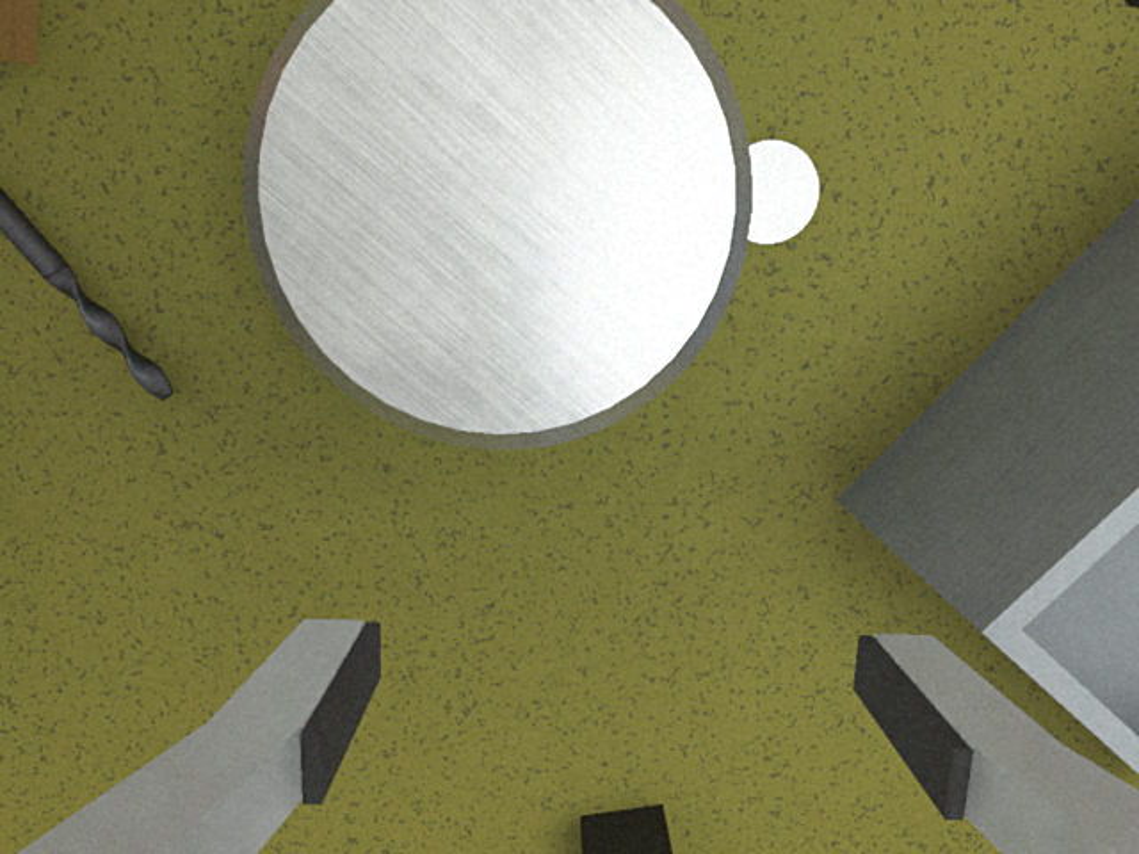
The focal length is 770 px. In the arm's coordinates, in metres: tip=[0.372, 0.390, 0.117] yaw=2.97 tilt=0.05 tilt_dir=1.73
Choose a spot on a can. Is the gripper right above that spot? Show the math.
Can: at (499, 207)
Spot straight below the gripper: (597, 522)
Gap right in the image ~ -0.021 m
Gap up in the image ~ 0.066 m
Image right, in the arm's axes = (cos(yaw), sin(yaw)) = (cos(2.97), sin(2.97)) = (-0.985, 0.171)
Image up, in the arm's axes = (-sin(yaw), cos(yaw)) = (-0.171, -0.985)
Move = gap right * image right + gap up * image up = -0.021 * (-0.985, 0.171) + 0.066 * (-0.171, -0.985) = (0.009, -0.069) m
Goal = tip + move = (0.372, 0.390) + (0.009, -0.069) = (0.381, 0.321) m
Distance to move = sqrt(0.009**2 + (-0.069)**2) = 0.070 m
Lined up (within 0.02 m)? 0.070 >= 0.02, so no
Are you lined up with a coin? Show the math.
Coin: at (780, 191)
Spot straight below the gripper: (597, 522)
Gap right in the image ~ 0.034 m
Gap up in the image ~ 0.073 m
Image right, in the arm's axes = (cos(yaw), sin(yaw)) = (cos(2.97), sin(2.97)) = (-0.985, 0.171)
Image up, in the arm's axes = (-sin(yaw), cos(yaw)) = (-0.171, -0.985)
Move = gap right * image right + gap up * image up = 0.034 * (-0.985, 0.171) + 0.073 * (-0.171, -0.985) = (-0.046, -0.066) m
Goal = tip + move = (0.372, 0.390) + (-0.046, -0.066) = (0.326, 0.324) m
Distance to move = sqrt((-0.046)**2 + (-0.066)**2) = 0.080 m
Lined up (within 0.02 m)? 0.080 >= 0.02, so no
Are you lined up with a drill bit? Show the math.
Drill bit: at (72, 289)
Spot straight below the gripper: (597, 522)
Gap right in the image ~ -0.109 m
Gap up in the image ~ 0.049 m
Image right, in the arm's axes = (cos(yaw), sin(yaw)) = (cos(2.97), sin(2.97)) = (-0.985, 0.171)
Image up, in the arm's axes = (-sin(yaw), cos(yaw)) = (-0.171, -0.985)
Move = gap right * image right + gap up * image up = -0.109 * (-0.985, 0.171) + 0.049 * (-0.171, -0.985) = (0.099, -0.067) m
Goal = tip + move = (0.372, 0.390) + (0.099, -0.067) = (0.471, 0.323) m
Distance to move = sqrt(0.099**2 + (-0.067)**2) = 0.120 m
Lined up (within 0.02 m)? 0.120 >= 0.02, so no
